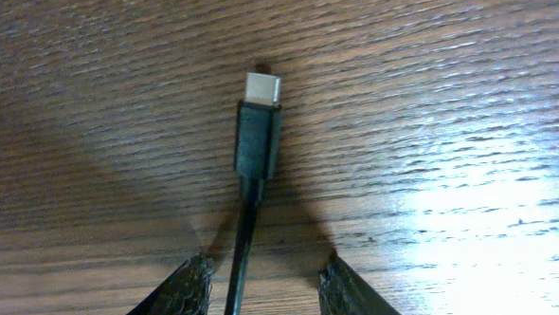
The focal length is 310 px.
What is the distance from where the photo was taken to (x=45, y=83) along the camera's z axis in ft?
0.261

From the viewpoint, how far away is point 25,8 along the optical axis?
0.237 feet

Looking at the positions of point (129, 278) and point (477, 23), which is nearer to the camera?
point (477, 23)

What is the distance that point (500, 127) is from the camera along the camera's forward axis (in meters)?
0.078

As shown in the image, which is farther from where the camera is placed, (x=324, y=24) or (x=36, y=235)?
(x=36, y=235)

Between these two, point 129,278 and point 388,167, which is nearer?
point 388,167

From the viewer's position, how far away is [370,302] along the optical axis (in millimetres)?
65

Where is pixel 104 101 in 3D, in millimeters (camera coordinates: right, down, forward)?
(-47, -15, 81)

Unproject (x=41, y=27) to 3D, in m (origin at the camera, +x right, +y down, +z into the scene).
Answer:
(-0.060, -0.033, 0.074)

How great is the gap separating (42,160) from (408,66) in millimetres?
105

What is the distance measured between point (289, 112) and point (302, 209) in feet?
0.096

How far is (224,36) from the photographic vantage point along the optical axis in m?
0.073

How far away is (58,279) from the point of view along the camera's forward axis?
0.109 m

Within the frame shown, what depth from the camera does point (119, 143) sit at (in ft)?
0.281

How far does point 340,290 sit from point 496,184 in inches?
2.02

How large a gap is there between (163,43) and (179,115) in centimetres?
1.8

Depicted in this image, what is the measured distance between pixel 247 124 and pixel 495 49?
5.9 cm

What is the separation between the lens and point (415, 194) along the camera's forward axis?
87 millimetres

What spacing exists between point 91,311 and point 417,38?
14.2 centimetres

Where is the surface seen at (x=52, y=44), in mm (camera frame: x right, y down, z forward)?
(-58, -29, 75)

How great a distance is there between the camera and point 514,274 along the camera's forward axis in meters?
0.096
